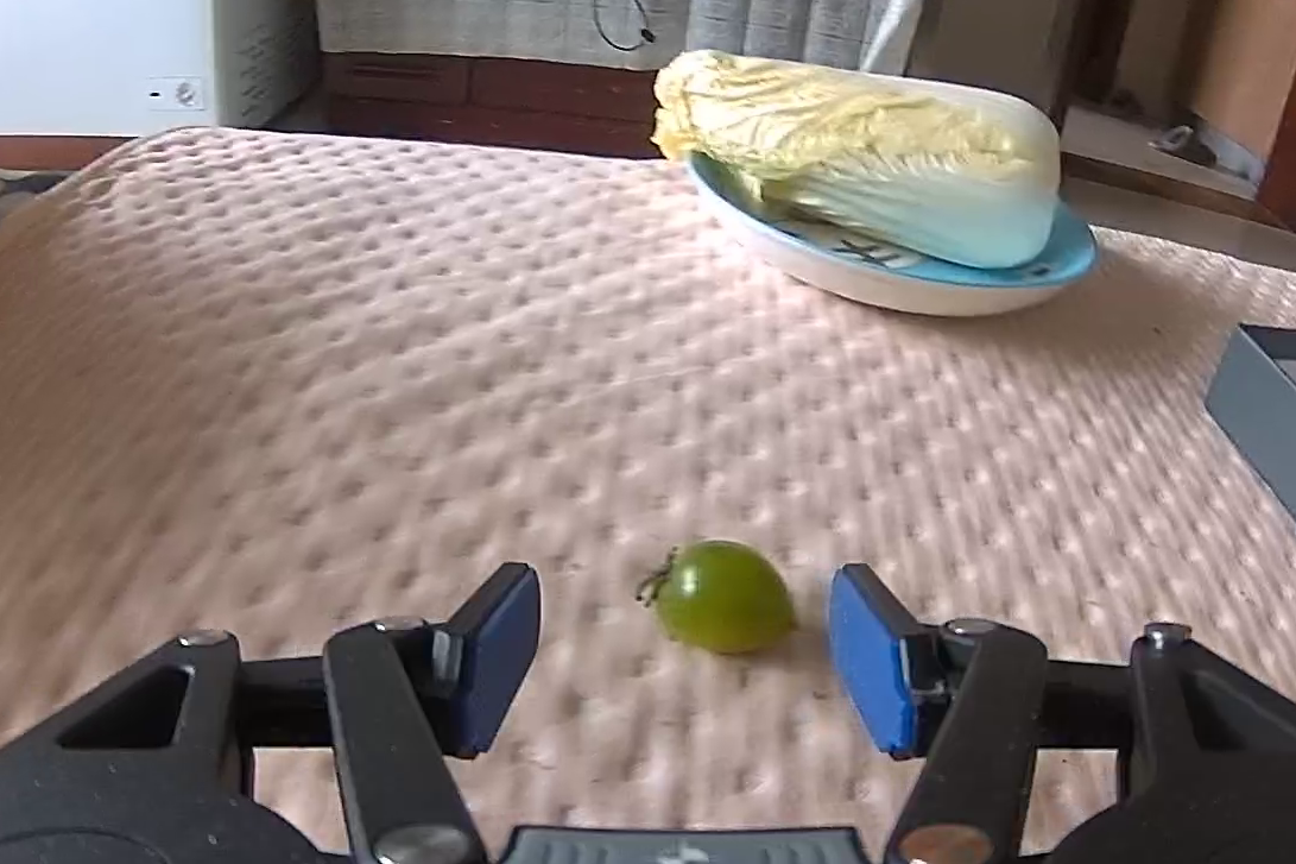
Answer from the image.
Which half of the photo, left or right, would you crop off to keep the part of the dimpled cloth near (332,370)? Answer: Right
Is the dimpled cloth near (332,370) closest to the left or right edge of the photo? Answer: Left
